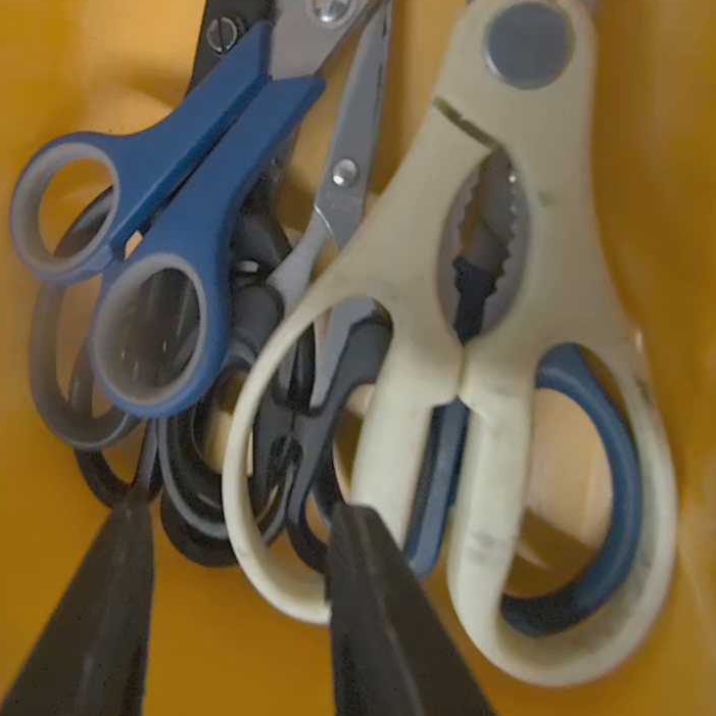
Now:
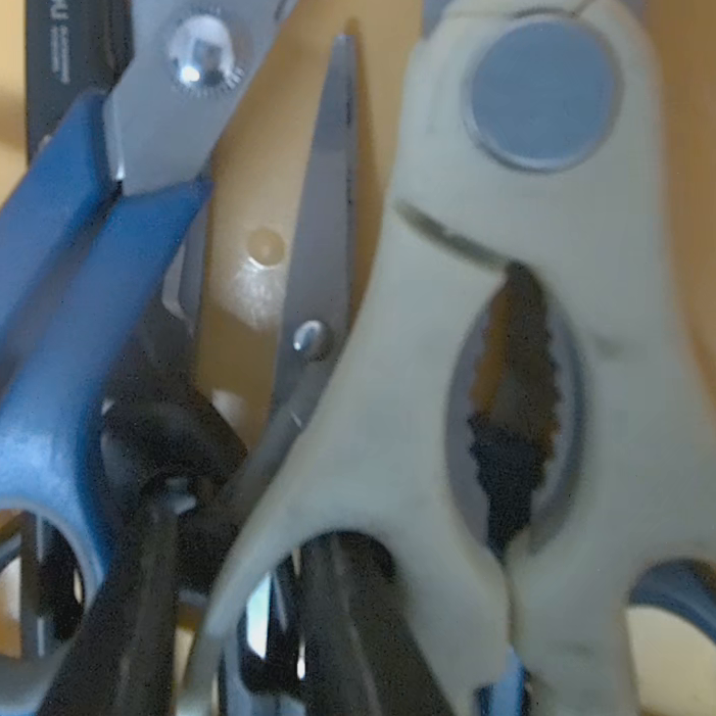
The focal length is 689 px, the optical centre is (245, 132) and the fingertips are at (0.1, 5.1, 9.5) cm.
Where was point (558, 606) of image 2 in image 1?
[491, 362]
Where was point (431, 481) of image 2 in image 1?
[427, 269]
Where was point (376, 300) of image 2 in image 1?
[413, 155]
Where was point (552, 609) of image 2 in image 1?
[487, 364]
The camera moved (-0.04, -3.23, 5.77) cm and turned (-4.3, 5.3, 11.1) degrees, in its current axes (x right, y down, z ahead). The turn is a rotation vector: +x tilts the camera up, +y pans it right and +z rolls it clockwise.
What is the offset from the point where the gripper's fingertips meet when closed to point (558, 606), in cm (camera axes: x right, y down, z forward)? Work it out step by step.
In image 1: (491, 362)
Lens distortion: small
Corrected for the turn = (491, 362) rotated by (4.3, -5.3, -11.1) degrees = (450, 257)
Parallax in y = 257 - 606 = -349 px
Pixels from centre = 257 - 132 = 125 px
Depth = (focal length * move down - pixels from centre * move ahead) / parallax = (689 * (-3.23) - 125 * 5.77) / (-349) = (-2225.47 - 721.25) / (-349) = -2946.72 / (-349) = 8.4 cm
Right of the camera ≈ 3.9 cm
Down from the camera ≈ 5.4 cm
From the fingertips = (right, down, depth) - fingertips = (3.9, 5.4, 8.4) - (0.1, 5.1, 9.5) = (3.8, 0.3, -1.1) cm
Between the fingers? maybe
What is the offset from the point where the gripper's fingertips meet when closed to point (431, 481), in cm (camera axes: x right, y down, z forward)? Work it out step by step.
In image 1: (427, 269)
Lens distortion: small
Corrected for the turn = (427, 269) rotated by (4.3, -5.3, -11.1) degrees = (376, 184)
Parallax in y = 184 - 481 = -297 px
Pixels from centre = 184 - 132 = 52 px
Depth = (focal length * move down - pixels from centre * move ahead) / parallax = (689 * (-3.23) - 52 * 5.77) / (-297) = (-2225.47 - 300.04) / (-297) = -2525.51 / (-297) = 8.5 cm
Right of the camera ≈ 2.3 cm
Down from the camera ≈ 4.0 cm
From the fingertips = (right, down, depth) - fingertips = (2.3, 4.0, 8.5) - (0.1, 5.1, 9.5) = (2.2, -1.1, -1.0) cm
Between the fingers? maybe
